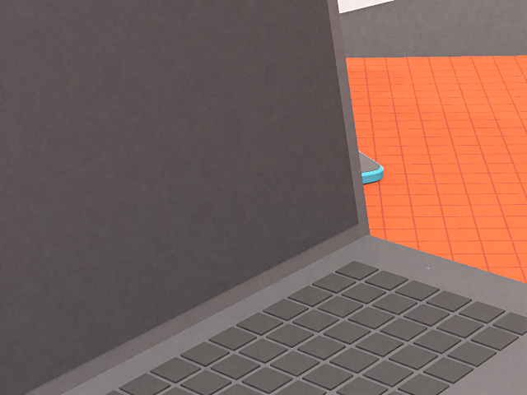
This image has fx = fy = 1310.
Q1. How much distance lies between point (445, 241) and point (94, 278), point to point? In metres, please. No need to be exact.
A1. 0.24 m.

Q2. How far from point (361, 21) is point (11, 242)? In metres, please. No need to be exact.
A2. 3.73 m.

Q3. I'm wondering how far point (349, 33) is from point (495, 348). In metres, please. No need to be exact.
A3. 3.53 m.

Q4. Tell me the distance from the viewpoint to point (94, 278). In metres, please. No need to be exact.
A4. 0.58 m.

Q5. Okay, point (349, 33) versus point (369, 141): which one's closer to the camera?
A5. Point (369, 141).

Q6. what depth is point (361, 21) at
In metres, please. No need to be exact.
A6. 4.21 m.

